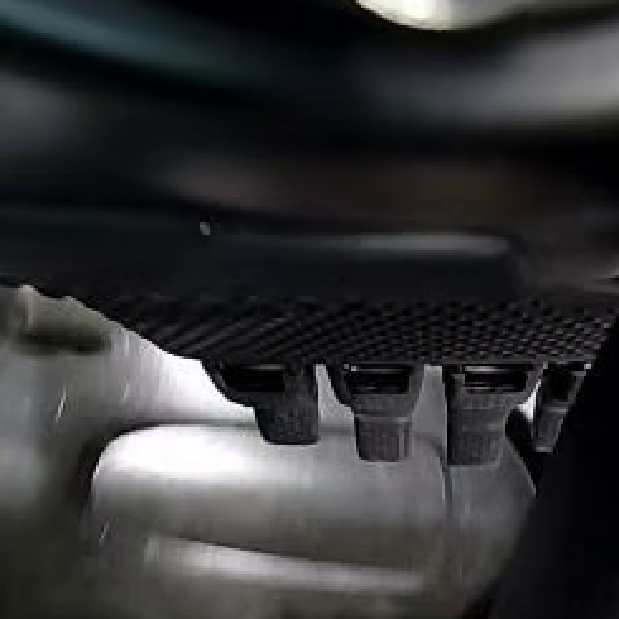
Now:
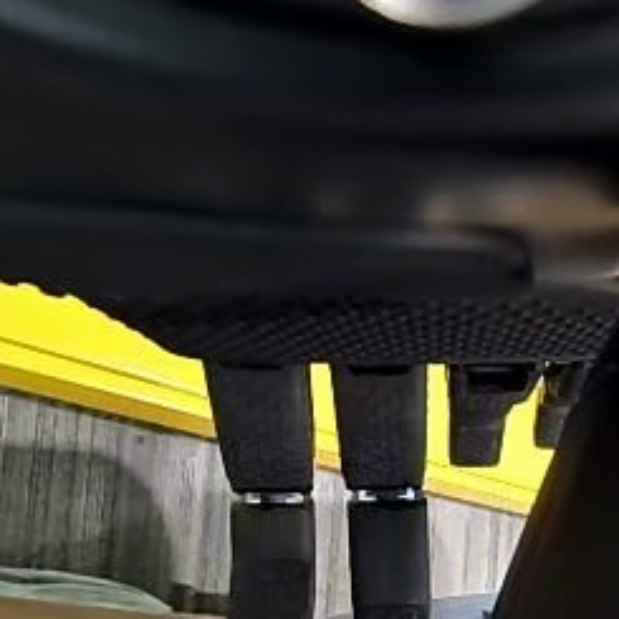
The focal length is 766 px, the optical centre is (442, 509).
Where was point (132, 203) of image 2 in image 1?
on the gripper
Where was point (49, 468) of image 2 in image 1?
out of view
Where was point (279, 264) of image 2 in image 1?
on the gripper
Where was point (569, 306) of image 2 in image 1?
on the gripper
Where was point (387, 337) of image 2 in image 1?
on the gripper
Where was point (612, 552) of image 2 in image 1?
on the gripper
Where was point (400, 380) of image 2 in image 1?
on the gripper
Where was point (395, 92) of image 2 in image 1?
on the gripper
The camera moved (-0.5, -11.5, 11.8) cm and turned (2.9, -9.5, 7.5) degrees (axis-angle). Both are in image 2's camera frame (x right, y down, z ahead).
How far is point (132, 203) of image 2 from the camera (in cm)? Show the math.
Match in image 1: it moves with the camera, so can't triangulate
Estimated depth ≈ 6.0 cm
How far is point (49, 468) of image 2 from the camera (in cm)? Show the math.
Match in image 1: out of view, so can't triangulate
Estimated depth ≈ 53.3 cm
